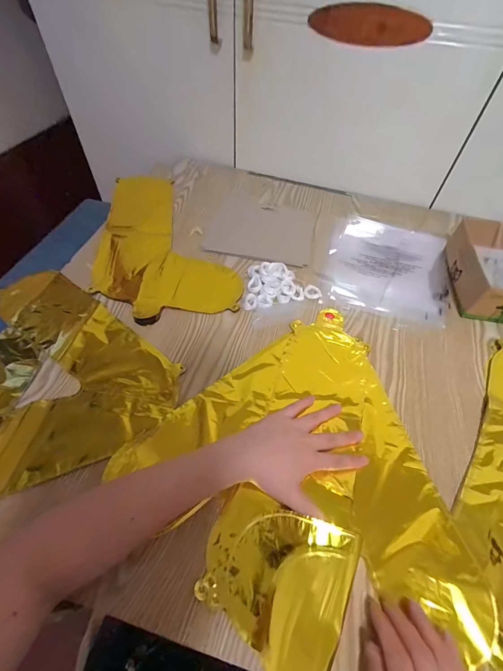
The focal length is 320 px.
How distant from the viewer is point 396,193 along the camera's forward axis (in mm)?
702

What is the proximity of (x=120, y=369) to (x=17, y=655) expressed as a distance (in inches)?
10.87

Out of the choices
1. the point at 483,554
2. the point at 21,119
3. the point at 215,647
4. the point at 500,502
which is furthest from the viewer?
the point at 21,119

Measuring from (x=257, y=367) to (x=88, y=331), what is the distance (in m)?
0.248

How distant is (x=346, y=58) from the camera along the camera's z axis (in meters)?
0.563

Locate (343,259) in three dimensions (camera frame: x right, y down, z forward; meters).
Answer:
(0.168, -0.138, 0.578)

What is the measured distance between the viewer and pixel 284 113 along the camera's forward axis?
67.3 centimetres

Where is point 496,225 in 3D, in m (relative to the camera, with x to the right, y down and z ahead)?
(0.449, -0.201, 0.580)

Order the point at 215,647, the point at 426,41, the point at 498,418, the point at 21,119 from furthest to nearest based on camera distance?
the point at 21,119 > the point at 426,41 > the point at 498,418 > the point at 215,647

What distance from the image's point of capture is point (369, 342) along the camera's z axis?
479 millimetres

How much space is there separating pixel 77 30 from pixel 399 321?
109.1 cm

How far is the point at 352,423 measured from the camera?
0.402 meters

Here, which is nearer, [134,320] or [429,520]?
[429,520]

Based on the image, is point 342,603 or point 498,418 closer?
point 342,603

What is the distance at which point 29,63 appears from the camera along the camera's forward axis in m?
0.788

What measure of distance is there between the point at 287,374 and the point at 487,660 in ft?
1.052

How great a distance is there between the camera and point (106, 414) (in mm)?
392

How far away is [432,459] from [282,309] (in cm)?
28.5

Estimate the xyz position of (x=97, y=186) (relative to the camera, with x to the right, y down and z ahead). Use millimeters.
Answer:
(-495, -479, 1021)

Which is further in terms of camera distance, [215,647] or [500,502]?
[500,502]

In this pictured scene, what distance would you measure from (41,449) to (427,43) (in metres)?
0.823

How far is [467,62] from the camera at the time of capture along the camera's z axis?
52.2 cm

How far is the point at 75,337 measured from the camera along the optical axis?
17.67 inches
